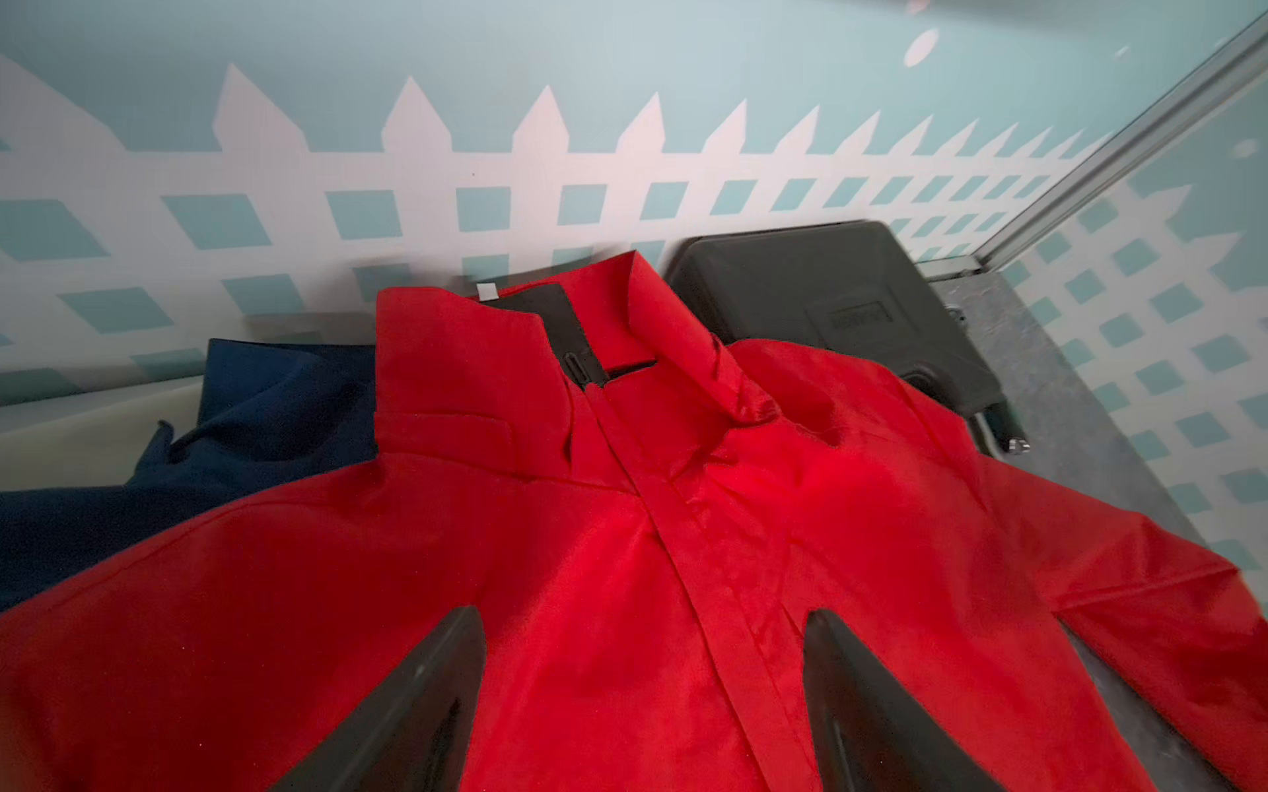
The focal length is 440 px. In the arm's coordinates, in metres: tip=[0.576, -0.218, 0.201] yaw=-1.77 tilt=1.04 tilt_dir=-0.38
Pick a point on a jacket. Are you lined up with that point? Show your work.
Jacket: pixel (644, 518)
Spot straight below the gripper: (572, 651)
Error right in the picture ≈ 0.032 m
Error up in the picture ≈ 0.052 m
Picture right, in the arm's axes = (cos(yaw), sin(yaw)) = (cos(-1.77), sin(-1.77)) = (-0.198, -0.980)
Picture up, in the arm's axes = (-sin(yaw), cos(yaw)) = (0.980, -0.198)
Move = error right * picture right + error up * picture up = 0.032 * (-0.198, -0.980) + 0.052 * (0.980, -0.198) = (0.045, -0.042) m
New position = tip + move = (0.576, -0.218) + (0.045, -0.042) = (0.621, -0.260) m
Distance to move = sqrt(0.045^2 + (-0.042)^2) = 0.062 m
Lined up (within 0.02 m)? 0.062 >= 0.02, so no
